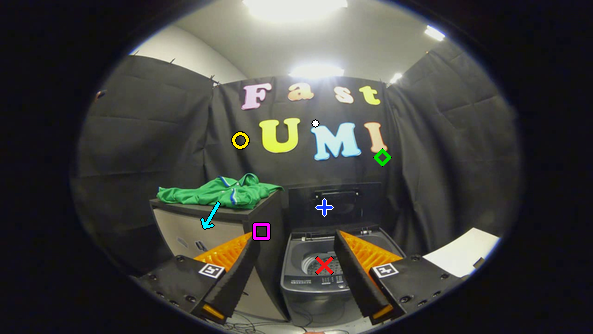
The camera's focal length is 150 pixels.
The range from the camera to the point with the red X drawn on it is forty-four centimetres.
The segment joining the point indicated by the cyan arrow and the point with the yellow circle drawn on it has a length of ninety-three centimetres.
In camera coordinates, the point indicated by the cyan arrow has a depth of twenty-seven centimetres.
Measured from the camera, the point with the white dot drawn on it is one hundred fifteen centimetres away.
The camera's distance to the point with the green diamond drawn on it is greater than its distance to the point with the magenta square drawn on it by eighty-two centimetres.
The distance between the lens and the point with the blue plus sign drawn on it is fifty-three centimetres.
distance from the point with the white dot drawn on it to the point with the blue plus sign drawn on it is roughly eighty-five centimetres
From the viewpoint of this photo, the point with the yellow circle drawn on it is one hundred seven centimetres away.
